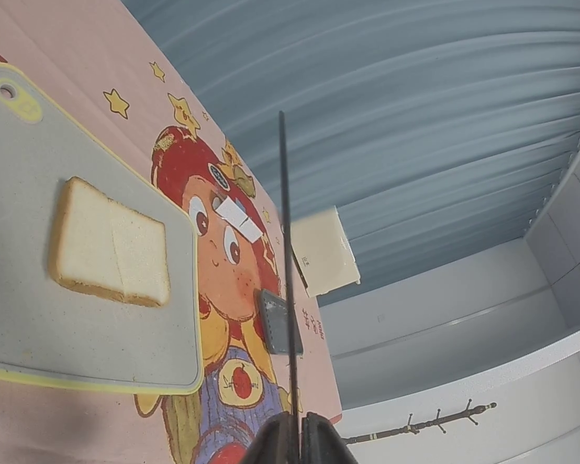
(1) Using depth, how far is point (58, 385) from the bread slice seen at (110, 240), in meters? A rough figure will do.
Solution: 0.10 m
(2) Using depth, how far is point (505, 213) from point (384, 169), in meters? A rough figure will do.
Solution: 1.60 m
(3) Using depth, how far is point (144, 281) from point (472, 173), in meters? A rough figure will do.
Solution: 1.99 m
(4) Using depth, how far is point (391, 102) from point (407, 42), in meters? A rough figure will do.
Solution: 0.28 m
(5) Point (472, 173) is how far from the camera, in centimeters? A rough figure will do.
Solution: 162 cm
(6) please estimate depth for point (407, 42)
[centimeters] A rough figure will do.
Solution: 92 cm
